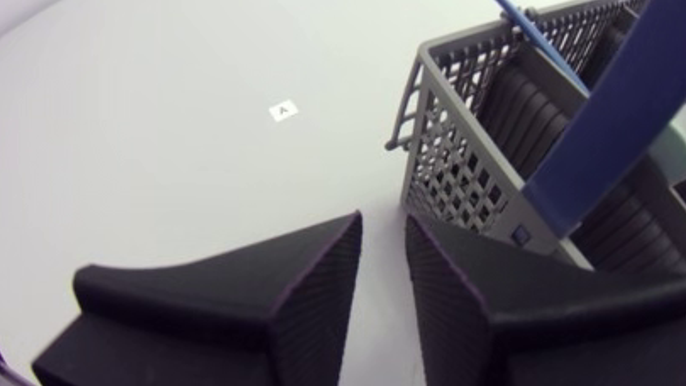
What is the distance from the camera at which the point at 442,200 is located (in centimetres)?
16.9

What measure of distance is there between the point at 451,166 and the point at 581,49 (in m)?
0.128

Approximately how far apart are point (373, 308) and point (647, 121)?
16.7 cm

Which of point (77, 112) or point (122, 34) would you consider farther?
point (122, 34)

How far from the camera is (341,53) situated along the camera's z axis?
11.70 inches

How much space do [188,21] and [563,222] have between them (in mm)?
361

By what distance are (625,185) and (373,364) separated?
0.146 metres

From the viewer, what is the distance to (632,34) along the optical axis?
0.175 ft

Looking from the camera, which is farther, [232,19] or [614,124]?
[232,19]

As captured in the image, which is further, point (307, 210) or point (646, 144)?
point (307, 210)

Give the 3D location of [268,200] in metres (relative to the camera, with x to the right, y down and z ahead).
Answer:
(-0.046, 0.005, 0.234)

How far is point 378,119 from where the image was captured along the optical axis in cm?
26.3

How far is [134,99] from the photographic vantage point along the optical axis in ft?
0.914

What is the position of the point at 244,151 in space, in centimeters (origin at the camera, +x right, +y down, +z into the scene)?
(-6.6, -2.6, 25.2)

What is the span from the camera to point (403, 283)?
20.7cm

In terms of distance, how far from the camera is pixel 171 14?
13.16 inches

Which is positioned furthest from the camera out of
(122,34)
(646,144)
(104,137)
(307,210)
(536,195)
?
(122,34)

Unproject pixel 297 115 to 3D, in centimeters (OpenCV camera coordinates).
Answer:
(-3.3, -5.4, 26.6)

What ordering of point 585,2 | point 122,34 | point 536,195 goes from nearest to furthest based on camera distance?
1. point 536,195
2. point 585,2
3. point 122,34

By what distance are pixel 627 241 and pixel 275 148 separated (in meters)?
0.211

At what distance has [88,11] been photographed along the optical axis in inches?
13.85

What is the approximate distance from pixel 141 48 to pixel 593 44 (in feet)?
1.225

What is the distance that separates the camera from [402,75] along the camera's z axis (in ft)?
0.935
